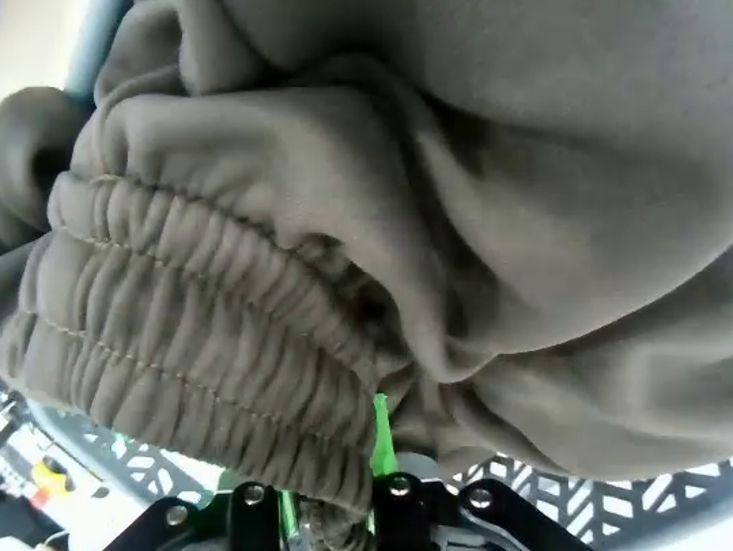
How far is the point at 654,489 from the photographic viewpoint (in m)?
0.137

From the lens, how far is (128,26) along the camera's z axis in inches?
3.59

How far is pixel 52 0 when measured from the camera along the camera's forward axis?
22.6 cm

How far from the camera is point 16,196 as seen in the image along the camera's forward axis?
102mm

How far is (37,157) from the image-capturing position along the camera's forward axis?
10.1 centimetres

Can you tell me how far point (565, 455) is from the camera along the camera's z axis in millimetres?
123

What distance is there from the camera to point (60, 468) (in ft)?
2.731

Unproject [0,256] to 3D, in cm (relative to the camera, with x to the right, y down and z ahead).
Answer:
(-9.6, -0.6, 10.6)

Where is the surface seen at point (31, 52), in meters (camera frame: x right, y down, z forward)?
(-0.219, -0.152, 0.251)

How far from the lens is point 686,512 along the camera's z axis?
12.1 centimetres

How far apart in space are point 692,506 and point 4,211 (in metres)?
0.218

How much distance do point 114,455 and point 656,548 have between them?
25.9 centimetres

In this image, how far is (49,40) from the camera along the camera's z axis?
0.242 metres

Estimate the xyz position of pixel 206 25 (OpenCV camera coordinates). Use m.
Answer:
(-0.028, -0.044, 0.076)
